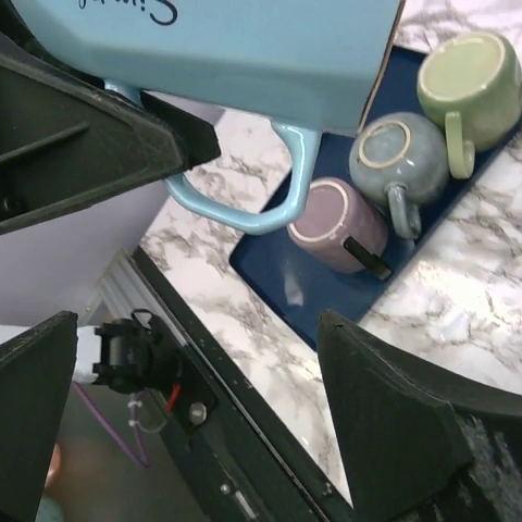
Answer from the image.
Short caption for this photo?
Robot gripper handling a mug above a tray
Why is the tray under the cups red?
It isn't red; it's dark blue.
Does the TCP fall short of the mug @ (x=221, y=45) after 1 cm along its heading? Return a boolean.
True
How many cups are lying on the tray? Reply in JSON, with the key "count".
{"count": 3}
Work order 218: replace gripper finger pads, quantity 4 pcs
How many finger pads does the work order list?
The work order lists 4 pcs.
